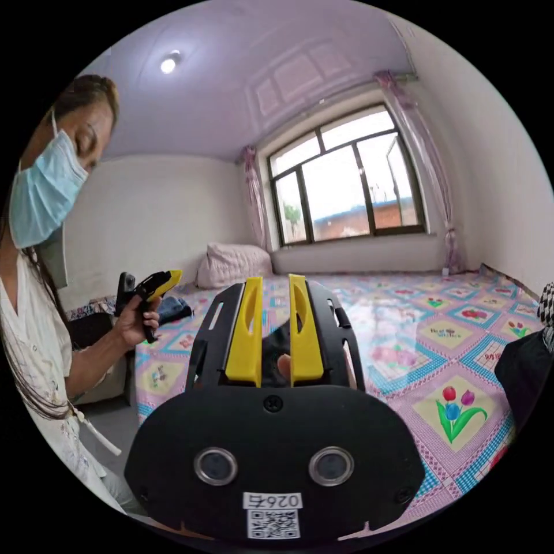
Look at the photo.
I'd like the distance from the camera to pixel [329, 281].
approximately 64.9 in
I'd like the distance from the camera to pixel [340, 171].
approximately 67.9 in
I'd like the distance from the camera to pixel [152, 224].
approximately 67.6 in
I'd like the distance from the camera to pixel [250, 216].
approximately 92.4 in
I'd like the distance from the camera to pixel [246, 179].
approximately 85.9 in
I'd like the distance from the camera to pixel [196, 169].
approximately 76.4 in
